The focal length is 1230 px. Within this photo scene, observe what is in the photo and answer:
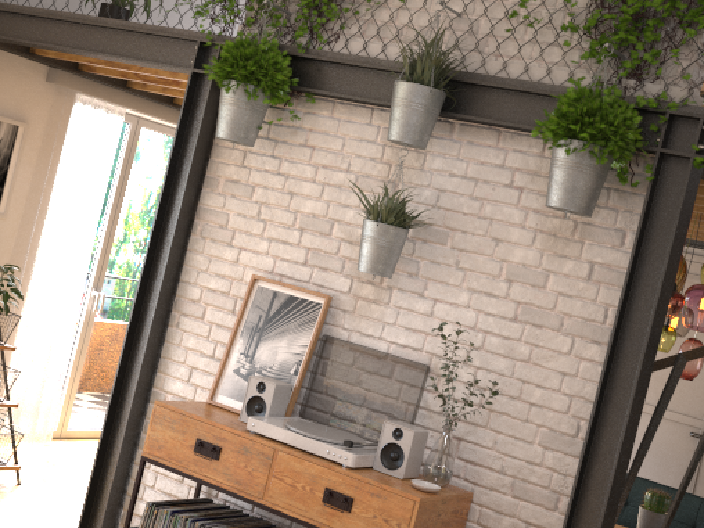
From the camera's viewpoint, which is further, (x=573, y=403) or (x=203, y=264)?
(x=203, y=264)

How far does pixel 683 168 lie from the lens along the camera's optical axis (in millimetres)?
4373

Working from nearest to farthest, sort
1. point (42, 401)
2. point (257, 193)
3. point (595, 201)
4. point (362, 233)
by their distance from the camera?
1. point (595, 201)
2. point (362, 233)
3. point (257, 193)
4. point (42, 401)

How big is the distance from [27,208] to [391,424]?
11.7 ft

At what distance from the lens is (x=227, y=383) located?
521 cm

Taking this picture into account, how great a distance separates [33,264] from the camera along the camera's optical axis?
24.4ft

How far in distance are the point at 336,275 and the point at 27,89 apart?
9.66 ft

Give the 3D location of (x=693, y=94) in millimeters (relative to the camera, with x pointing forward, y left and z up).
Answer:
(4450, -1240, 614)

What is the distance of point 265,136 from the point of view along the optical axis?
5.41 meters

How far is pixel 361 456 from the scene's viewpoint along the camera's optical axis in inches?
179

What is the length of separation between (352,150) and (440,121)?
1.37 feet

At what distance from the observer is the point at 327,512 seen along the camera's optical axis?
4.49 metres

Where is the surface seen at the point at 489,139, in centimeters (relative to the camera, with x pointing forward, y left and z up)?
(483, -54, 49)

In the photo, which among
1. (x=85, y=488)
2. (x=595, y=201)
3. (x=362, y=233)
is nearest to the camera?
(x=595, y=201)

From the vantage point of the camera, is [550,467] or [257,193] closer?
[550,467]

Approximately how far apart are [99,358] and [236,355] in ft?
11.5

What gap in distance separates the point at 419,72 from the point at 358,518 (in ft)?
5.58

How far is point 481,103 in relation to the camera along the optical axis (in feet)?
15.8

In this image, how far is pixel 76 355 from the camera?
8.30 m

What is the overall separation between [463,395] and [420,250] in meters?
0.61

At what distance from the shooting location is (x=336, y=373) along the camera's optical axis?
16.6ft

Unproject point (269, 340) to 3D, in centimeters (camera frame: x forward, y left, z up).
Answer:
(517, 35, -32)

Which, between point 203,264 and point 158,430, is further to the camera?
point 203,264
